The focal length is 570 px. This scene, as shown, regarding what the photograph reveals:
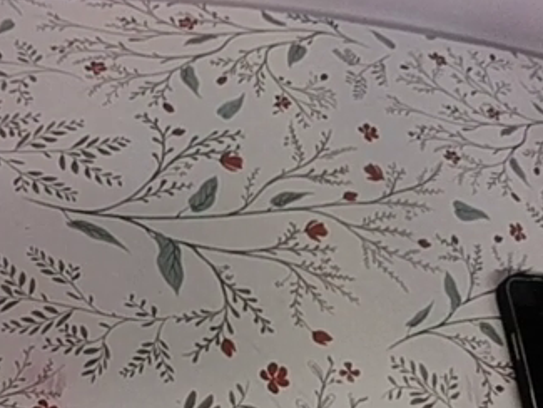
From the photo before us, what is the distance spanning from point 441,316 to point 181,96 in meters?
0.239

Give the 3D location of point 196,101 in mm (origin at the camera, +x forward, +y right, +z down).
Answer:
(408, -55, -75)

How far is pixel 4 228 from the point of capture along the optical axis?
12.46 inches

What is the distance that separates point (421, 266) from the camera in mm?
377

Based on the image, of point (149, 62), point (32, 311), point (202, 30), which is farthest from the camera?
point (202, 30)

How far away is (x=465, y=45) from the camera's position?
550 mm

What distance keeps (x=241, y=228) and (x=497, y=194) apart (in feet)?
0.717

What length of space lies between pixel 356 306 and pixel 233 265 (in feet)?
0.266

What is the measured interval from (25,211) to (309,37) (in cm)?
28.2

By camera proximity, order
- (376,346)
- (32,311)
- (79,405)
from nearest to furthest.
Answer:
(79,405)
(32,311)
(376,346)

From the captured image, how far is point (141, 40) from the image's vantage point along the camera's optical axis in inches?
16.98

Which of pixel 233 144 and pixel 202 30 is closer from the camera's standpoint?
pixel 233 144

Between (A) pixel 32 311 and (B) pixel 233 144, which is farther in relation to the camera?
(B) pixel 233 144

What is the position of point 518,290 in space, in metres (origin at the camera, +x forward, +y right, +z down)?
(0.372, 0.174, 0.059)

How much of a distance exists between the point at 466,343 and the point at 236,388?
158mm

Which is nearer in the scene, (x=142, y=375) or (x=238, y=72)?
(x=142, y=375)

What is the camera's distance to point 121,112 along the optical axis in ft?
1.265

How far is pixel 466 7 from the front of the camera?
0.547 metres

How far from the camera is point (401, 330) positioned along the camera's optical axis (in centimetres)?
34.6

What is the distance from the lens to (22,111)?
366 mm

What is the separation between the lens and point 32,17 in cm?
41.9

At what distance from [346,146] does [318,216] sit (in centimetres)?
7.1

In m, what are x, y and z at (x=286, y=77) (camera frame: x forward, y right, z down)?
(0.447, 0.011, -0.100)
